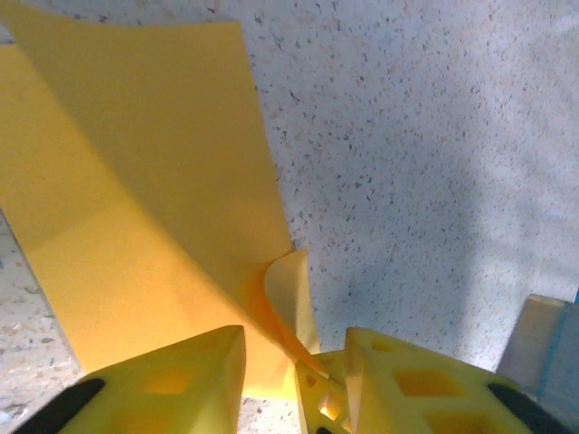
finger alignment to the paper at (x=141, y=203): left 54 millimeters, up 20 millimeters
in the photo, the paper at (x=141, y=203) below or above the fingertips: above
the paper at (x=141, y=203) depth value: 124 millimeters
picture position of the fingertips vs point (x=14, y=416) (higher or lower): higher
